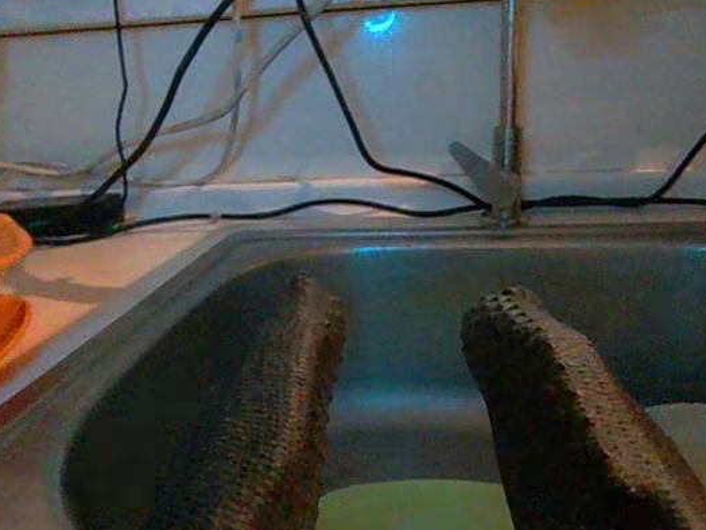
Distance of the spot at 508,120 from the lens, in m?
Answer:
~0.476 m
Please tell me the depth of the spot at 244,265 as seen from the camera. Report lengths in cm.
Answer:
~44.7 cm
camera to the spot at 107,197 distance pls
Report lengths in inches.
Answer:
~22.3 in
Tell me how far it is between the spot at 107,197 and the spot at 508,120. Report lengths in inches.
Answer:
~15.9 in
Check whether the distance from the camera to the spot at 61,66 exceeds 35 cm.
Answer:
Yes
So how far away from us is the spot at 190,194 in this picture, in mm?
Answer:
~572 mm
